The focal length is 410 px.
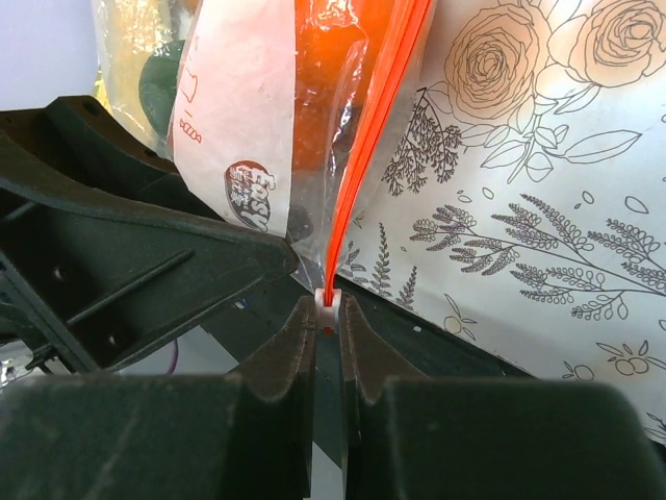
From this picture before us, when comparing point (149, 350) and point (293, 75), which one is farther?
point (149, 350)

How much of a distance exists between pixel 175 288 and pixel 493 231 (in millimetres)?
120

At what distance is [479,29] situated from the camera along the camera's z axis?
0.487 feet

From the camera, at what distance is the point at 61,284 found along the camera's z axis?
0.457 feet

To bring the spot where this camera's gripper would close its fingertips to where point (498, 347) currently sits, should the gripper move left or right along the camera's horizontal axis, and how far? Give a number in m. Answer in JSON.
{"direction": "right", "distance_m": 0.067}

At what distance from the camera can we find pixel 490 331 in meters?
0.16

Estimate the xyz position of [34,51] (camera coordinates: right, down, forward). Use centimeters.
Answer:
(-41.1, -27.9, 55.6)

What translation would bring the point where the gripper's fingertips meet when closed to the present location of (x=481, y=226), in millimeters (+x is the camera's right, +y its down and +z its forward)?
(59, -30, 10)

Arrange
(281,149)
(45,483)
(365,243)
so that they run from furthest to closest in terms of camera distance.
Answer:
1. (365,243)
2. (281,149)
3. (45,483)

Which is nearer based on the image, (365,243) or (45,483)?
(45,483)

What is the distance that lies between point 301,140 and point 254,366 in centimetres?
8.2

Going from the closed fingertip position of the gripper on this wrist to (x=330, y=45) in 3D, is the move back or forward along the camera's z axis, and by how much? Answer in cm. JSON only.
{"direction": "back", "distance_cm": 2.4}

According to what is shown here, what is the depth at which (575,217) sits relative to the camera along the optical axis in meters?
0.13

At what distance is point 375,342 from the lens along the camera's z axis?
0.327 feet

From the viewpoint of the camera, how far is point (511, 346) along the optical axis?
0.513 feet

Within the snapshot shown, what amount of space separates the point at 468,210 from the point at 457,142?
0.03 m

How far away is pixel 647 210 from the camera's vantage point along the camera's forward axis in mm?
118

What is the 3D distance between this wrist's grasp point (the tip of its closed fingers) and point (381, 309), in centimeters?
6.8

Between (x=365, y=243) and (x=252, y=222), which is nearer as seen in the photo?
(x=252, y=222)

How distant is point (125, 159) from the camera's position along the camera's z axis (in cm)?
17.4

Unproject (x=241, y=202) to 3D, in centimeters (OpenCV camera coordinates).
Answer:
(-3.3, -1.9, 14.8)

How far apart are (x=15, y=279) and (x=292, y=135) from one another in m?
0.10

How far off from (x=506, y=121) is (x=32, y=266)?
0.17m

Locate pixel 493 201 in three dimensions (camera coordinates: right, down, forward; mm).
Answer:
(60, -20, 154)

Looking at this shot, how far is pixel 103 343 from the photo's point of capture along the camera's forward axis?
0.15m

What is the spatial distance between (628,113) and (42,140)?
0.21 metres

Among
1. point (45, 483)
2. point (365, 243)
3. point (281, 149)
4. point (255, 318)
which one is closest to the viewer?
point (45, 483)
